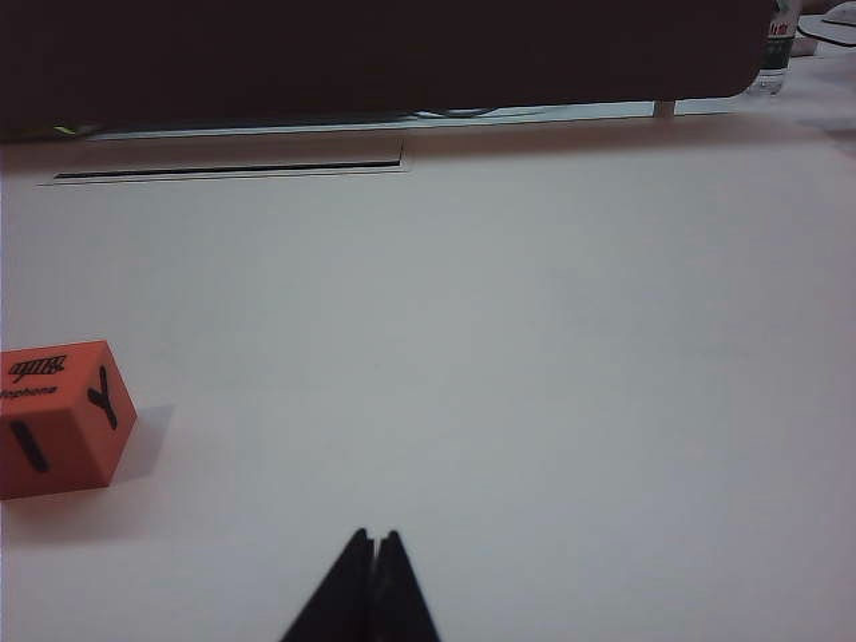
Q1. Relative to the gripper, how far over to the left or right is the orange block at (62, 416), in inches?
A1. The left-right offset of the orange block at (62, 416) with respect to the end effector is 6.1 in to the left.

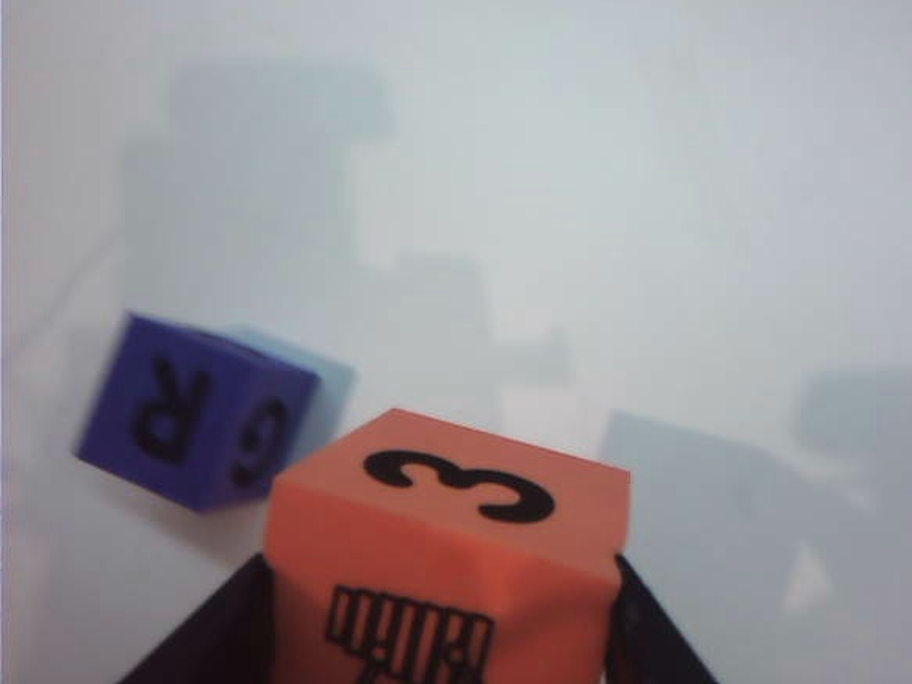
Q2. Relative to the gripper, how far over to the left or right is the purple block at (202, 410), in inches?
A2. The left-right offset of the purple block at (202, 410) with respect to the end effector is 3.6 in to the left.

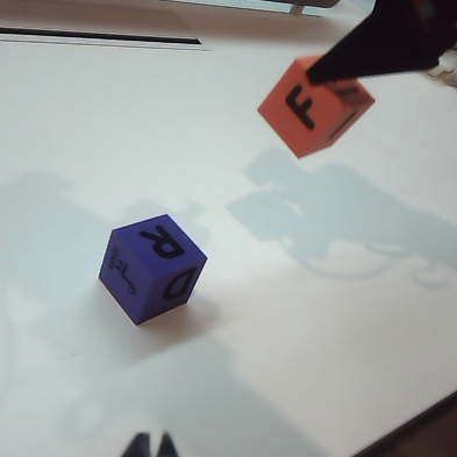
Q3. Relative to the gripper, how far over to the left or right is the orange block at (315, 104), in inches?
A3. The left-right offset of the orange block at (315, 104) with respect to the end effector is 3.2 in to the right.

